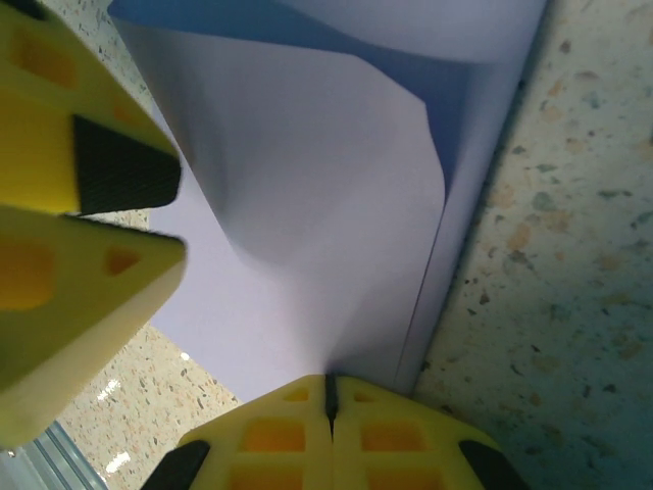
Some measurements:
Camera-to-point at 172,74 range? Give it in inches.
3.8
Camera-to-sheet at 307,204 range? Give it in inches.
3.3
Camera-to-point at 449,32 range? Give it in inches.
2.4
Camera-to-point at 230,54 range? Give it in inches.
3.4
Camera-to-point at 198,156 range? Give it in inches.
3.9
